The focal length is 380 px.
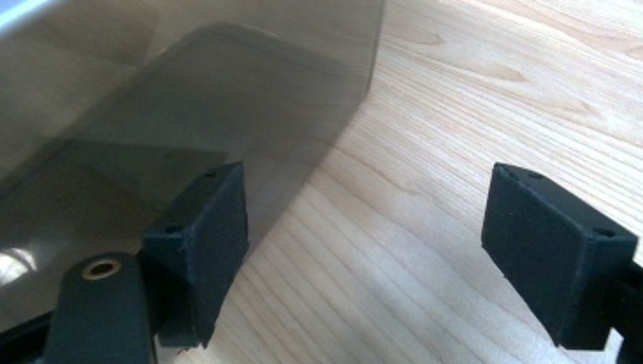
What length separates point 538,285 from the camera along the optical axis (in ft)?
0.266

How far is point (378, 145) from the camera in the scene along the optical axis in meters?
0.177

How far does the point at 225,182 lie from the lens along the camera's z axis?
0.287ft

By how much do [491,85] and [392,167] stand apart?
0.075 metres

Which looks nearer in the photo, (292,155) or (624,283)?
(624,283)

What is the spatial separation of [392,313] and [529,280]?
2.37 inches

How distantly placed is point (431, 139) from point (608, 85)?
0.100 meters

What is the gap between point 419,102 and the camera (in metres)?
0.190

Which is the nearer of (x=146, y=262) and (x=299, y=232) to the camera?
(x=146, y=262)

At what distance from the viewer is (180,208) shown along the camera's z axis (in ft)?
0.252

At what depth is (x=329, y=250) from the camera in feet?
0.492

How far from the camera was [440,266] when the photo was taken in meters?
0.144

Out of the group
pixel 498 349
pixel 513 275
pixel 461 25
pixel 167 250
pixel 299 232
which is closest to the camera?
pixel 167 250

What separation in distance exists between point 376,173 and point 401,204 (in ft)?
0.061

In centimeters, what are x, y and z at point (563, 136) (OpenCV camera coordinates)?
(11.2, -2.1, 17.3)

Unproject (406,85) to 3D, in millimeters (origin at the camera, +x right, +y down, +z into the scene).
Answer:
(45, -51, 198)

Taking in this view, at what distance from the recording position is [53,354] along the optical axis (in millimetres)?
50

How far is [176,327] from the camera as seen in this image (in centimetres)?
7.1

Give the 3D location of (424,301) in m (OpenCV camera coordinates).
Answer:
(0.037, 0.043, 0.137)

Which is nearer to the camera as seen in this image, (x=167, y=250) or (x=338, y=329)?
(x=167, y=250)

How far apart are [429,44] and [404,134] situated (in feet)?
0.229

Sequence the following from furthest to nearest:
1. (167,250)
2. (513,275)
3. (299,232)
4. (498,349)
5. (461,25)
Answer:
(461,25) → (299,232) → (498,349) → (513,275) → (167,250)

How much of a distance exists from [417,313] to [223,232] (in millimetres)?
82
